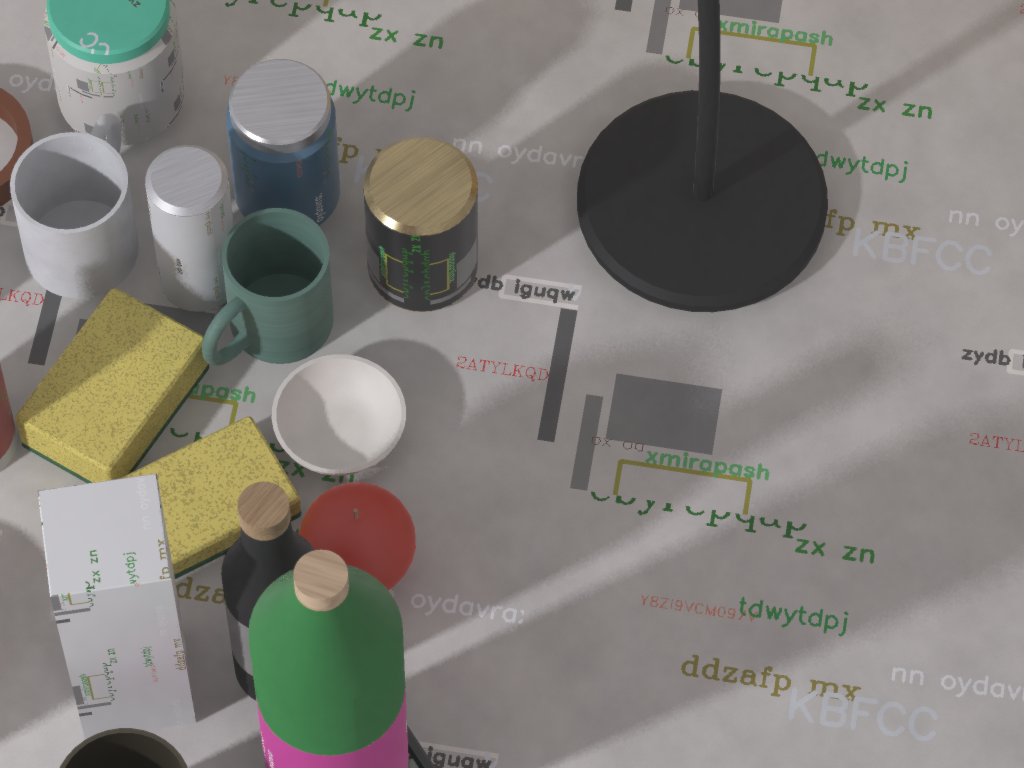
Question: At what distance from the camera does the bottle seen at 329,668 appear? Answer in m. Return JSON.
Answer: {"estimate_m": 2.06}

Question: how far away is the jar seen at 283,140 from the camera in this shot
Answer in m. Return JSON.
Answer: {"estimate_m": 2.37}

Question: Checking: how far is the spot at pixel 429,155 from my camera right now? Answer in m. Return JSON.
Answer: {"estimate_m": 2.38}

Question: How far is the bowl seen at 338,414 from me, looking through this camera? Answer in m. Return JSON.
Answer: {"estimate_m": 2.41}

Question: How much distance separates the camera from the mug seen at 273,289? Answer in m. Return JSON.
Answer: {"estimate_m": 2.45}

